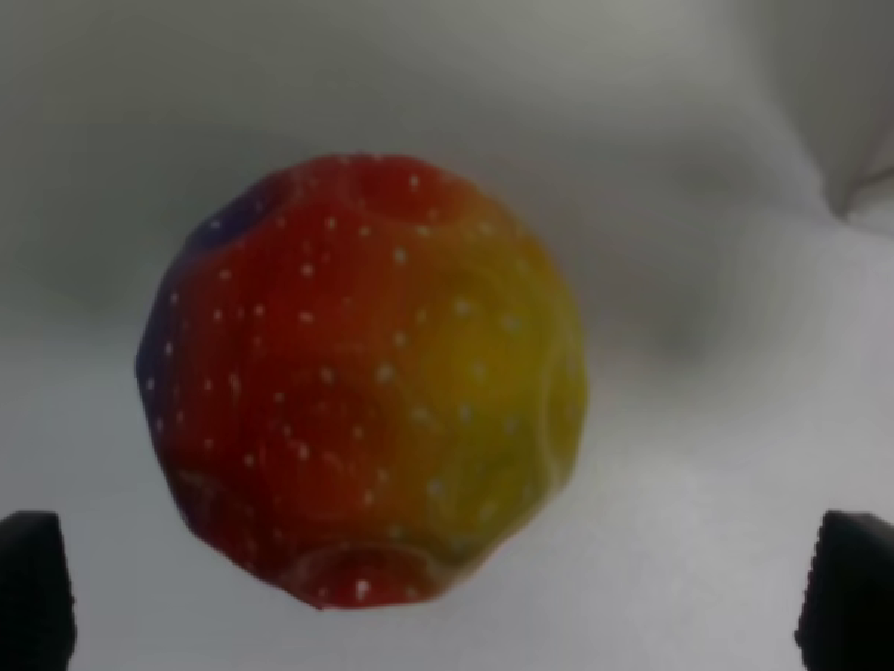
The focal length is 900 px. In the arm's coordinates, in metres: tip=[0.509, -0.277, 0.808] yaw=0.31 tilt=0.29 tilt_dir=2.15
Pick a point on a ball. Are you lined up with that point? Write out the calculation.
Ball: at (361, 377)
Where the gripper would land: (442, 579)
Gap right in the image ≈ -0.010 m
Gap up in the image ≈ 0.029 m
Image right, in the arm's axes = (cos(yaw), sin(yaw)) = (cos(0.31), sin(0.31)) = (0.952, 0.305)
Image up, in the arm's axes = (-sin(yaw), cos(yaw)) = (-0.305, 0.952)
Move = gap right × image right + gap up × image up = -0.010 × (0.952, 0.305) + 0.029 × (-0.305, 0.952) = (-0.018, 0.025) m
Target = tip + move = (0.509, -0.277) + (-0.018, 0.025) = (0.491, -0.252) m
Distance to move = √((-0.018)² + 0.025²) = 0.031 m
Lined up (within 0.02 m)? 0.031 ≥ 0.02, so no
